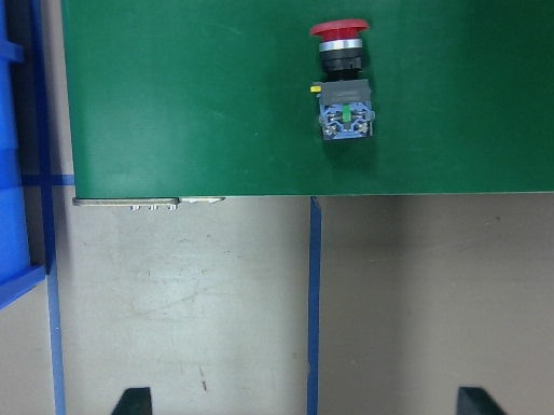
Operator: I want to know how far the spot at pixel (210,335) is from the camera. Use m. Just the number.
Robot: 0.461
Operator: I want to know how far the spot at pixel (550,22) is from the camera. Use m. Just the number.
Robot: 0.360
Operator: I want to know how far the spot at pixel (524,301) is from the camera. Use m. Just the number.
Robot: 0.456
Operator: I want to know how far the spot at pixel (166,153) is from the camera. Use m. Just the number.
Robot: 0.370
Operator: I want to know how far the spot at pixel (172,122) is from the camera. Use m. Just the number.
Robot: 0.368
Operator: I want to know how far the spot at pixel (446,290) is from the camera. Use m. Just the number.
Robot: 0.454
